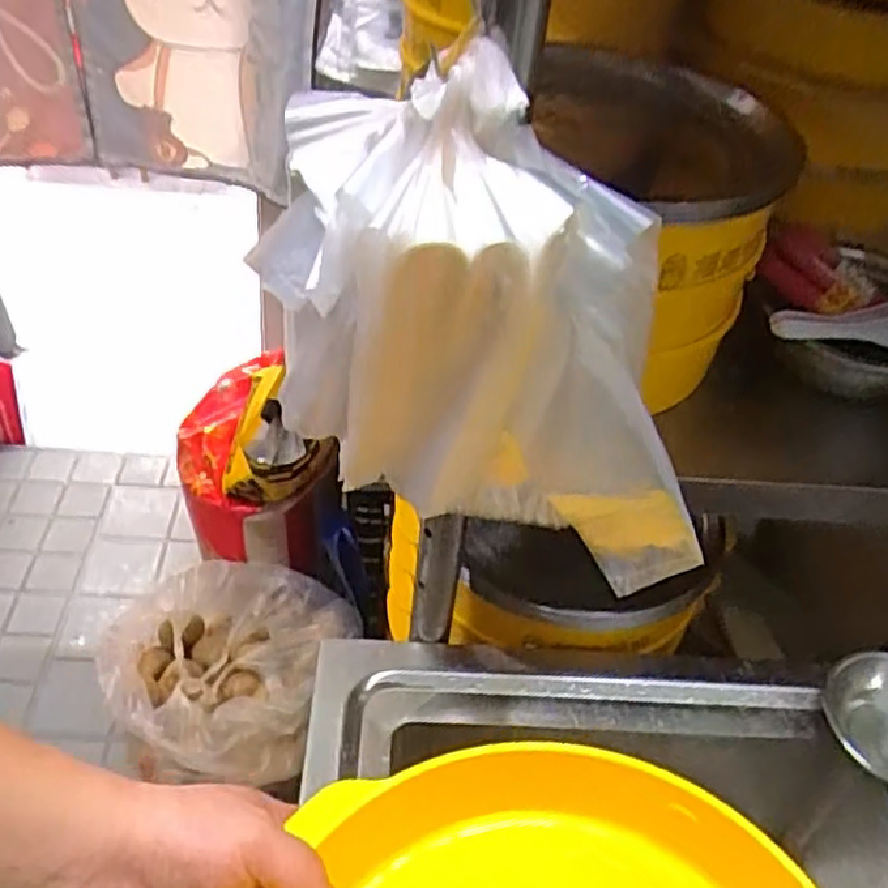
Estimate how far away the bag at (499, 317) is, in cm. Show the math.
Endpoints: (475, 38), (471, 516)
True size ~ 26.7 cm
Size in pixels = sqrt((475 - 471)**2 + (516 - 38)**2) = 478 px
Focal length ~ 850 px
Distance from the camera = focal length * true size / size in pixels = 850 * 26.7 / 478 = 47.5 cm
